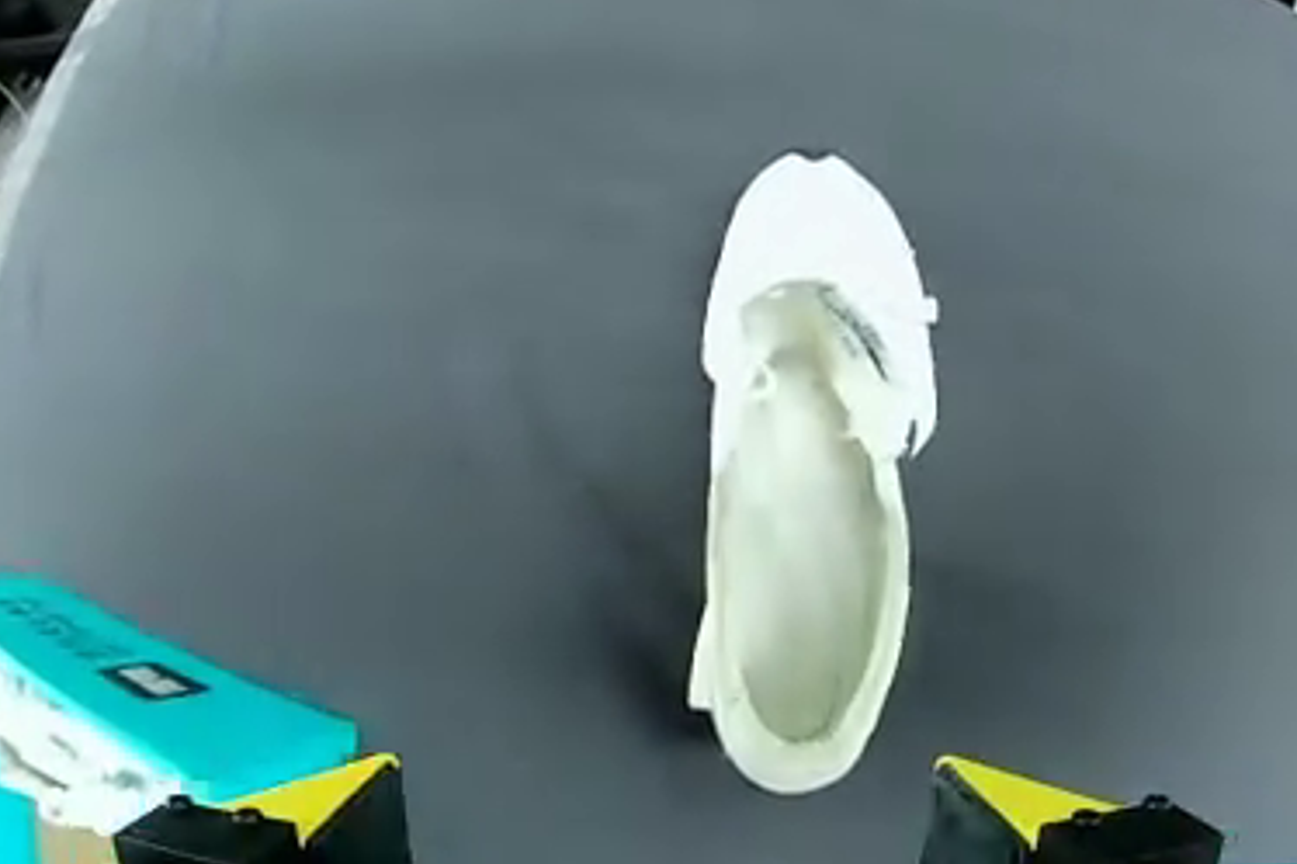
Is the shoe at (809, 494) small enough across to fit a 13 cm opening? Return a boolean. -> true
